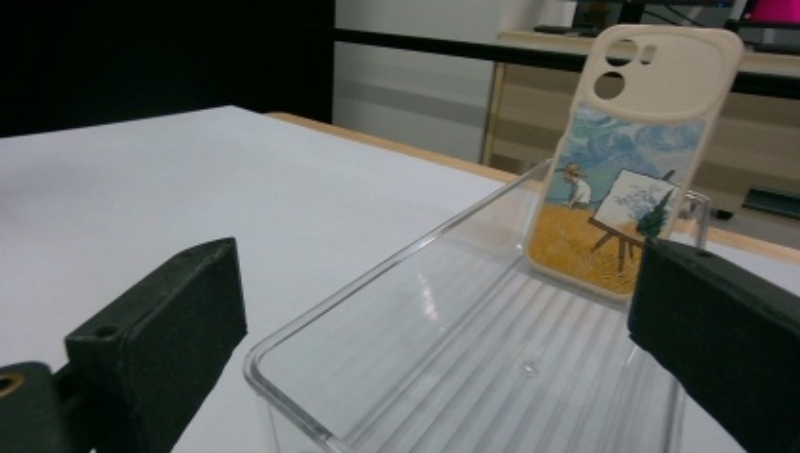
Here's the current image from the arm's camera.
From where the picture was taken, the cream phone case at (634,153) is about 25.2 centimetres away.
